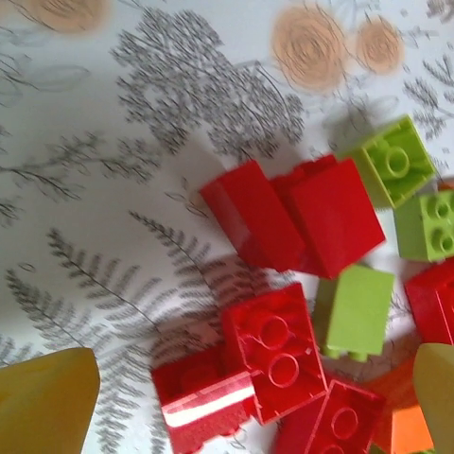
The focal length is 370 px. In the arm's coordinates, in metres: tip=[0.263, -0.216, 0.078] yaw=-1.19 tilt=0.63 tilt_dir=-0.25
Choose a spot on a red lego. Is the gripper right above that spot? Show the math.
Red lego: pixel (268, 330)
Where the gripper would land: (194, 316)
Gap right in the picture ≈ 0.025 m
Gap up in the picture ≈ -0.005 m
Picture right, in the arm's axes = (cos(yaw), sin(yaw)) = (cos(-1.19), sin(-1.19)) = (0.372, -0.928)
Picture up, in the arm's axes = (-sin(yaw), cos(yaw)) = (0.928, 0.372)
Move = gap right * picture right + gap up * picture up = 0.025 * (0.372, -0.928) + (-0.005) * (0.928, 0.372) = (0.005, -0.025) m
Goal = tip + move = (0.263, -0.216) + (0.005, -0.025) = (0.268, -0.241) m
Length of the move = sqrt(0.005^2 + (-0.025)^2) = 0.025 m
Lined up (within 0.02 m)? 0.025 >= 0.02, so no
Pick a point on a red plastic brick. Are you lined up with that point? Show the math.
Red plastic brick: pixel (204, 392)
Where the gripper would land: (194, 316)
Gap right in the picture ≈ -0.004 m
Gap up in the picture ≈ -0.021 m
Picture right, in the arm's axes = (cos(yaw), sin(yaw)) = (cos(-1.19), sin(-1.19)) = (0.372, -0.928)
Picture up, in the arm's axes = (-sin(yaw), cos(yaw)) = (0.928, 0.372)
Move = gap right * picture right + gap up * picture up = -0.004 * (0.372, -0.928) + (-0.021) * (0.928, 0.372) = (-0.021, -0.004) m
Goal = tip + move = (0.263, -0.216) + (-0.021, -0.004) = (0.242, -0.220) m
Length of the move = sqrt((-0.021)^2 + (-0.004)^2) = 0.021 m
Lined up (within 0.02 m)? 0.021 >= 0.02, so no
